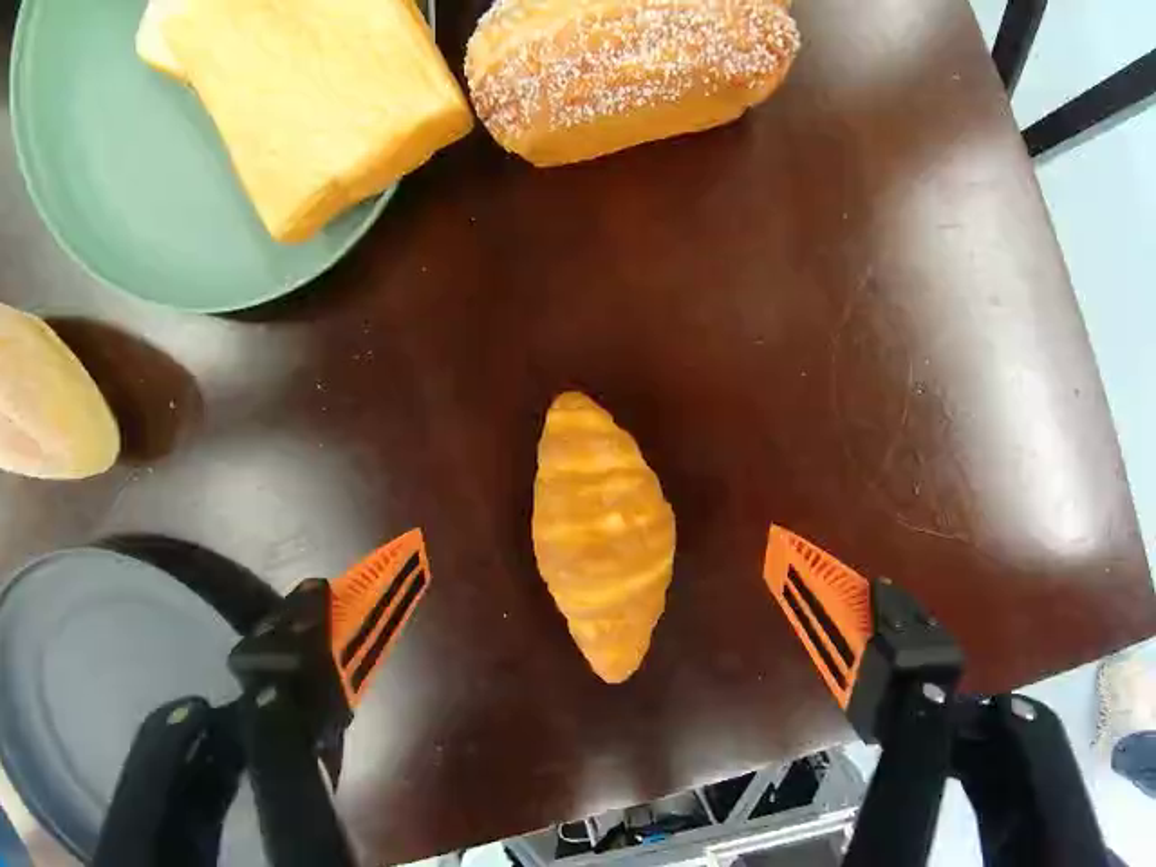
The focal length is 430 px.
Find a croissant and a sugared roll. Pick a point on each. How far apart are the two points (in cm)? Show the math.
Croissant: pixel (604, 519), depth ≈ 18.7 cm
Sugared roll: pixel (575, 80), depth ≈ 16.2 cm
Gap in the image plane ≈ 17.0 cm
Depth gap = 18.7 − 16.2 = 2.5 cm
Distance = √(gap in the image plane² + depth gap²) = √(17.0² + 2.5²) = 17.2 cm
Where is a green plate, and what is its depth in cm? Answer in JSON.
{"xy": [134, 188], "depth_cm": 22.5}
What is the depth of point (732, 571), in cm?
22.8
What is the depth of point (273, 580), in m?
0.254
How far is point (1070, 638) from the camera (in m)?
0.215
